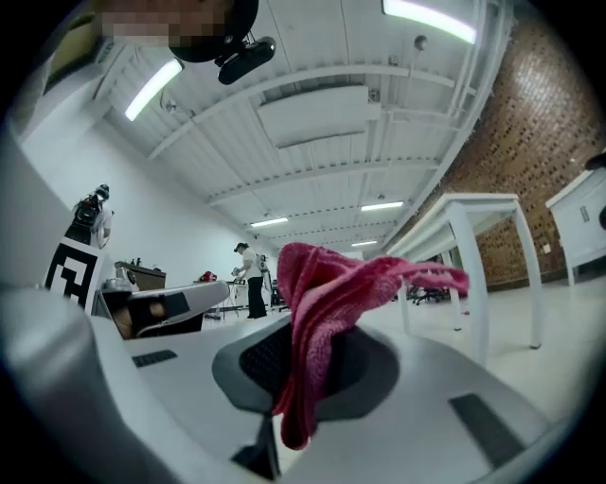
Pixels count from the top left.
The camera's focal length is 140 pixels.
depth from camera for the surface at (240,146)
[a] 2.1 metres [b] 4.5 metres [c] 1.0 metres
[a] 2.1 metres
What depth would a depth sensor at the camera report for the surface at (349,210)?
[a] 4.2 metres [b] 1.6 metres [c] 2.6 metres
[a] 4.2 metres
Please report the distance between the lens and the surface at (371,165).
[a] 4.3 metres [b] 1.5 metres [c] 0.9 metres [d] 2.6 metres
[d] 2.6 metres
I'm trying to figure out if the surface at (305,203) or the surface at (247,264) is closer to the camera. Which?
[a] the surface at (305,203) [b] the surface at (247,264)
[b] the surface at (247,264)
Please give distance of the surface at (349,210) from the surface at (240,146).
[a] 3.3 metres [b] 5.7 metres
[a] 3.3 metres
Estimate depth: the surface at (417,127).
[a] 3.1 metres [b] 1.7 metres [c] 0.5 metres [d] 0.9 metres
[b] 1.7 metres
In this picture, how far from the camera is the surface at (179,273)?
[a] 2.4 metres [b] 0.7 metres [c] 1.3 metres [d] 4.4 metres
[a] 2.4 metres
